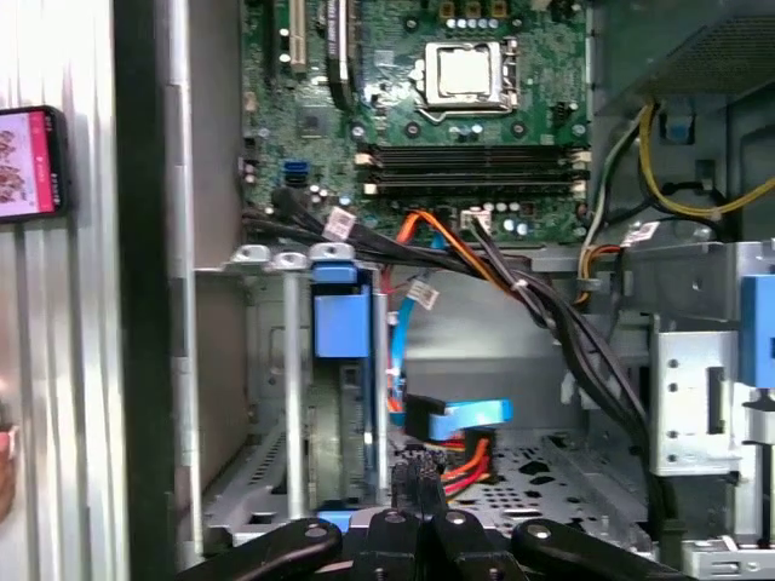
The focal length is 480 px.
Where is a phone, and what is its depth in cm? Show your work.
Location: (33, 132)
Edge pixels: (35, 107), (35, 218)
Size in pixels = 218 - 107 = 111 px
True size ≈ 7.9 cm
Distance from the camera = focal length * true size / size in pixels = 480 * 7.9 / 111 = 34.2 cm
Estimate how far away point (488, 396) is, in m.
0.363
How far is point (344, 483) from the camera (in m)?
0.209
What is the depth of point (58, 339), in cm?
36.1
